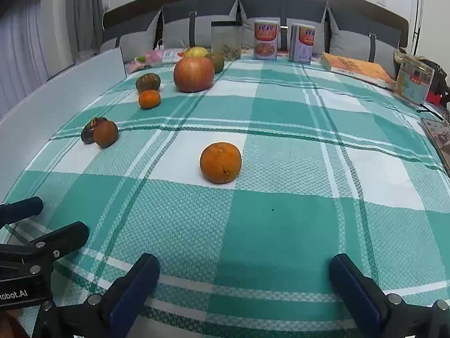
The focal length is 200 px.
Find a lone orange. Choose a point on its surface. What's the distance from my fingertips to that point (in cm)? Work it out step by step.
Where the fingertips would meet: at (245, 252), depth ~ 12.9 cm
Lone orange: at (220, 162), depth ~ 14.2 cm
Forward = object depth - fingertip depth = 14.2 - 12.9 = 1.3 cm
Right of the fingertips ~ -1.7 cm
Down from the fingertips ~ -6.1 cm
Straight-line distance = sqrt(forward**2 + right**2 + down**2) = sqrt(1.3**2 + (-1.7)**2 + (-6.1)**2) = 6.5 cm
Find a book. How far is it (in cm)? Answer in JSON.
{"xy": [358, 67], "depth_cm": 42.0}
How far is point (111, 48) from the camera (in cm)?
98.9
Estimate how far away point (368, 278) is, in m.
0.077
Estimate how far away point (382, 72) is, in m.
0.413
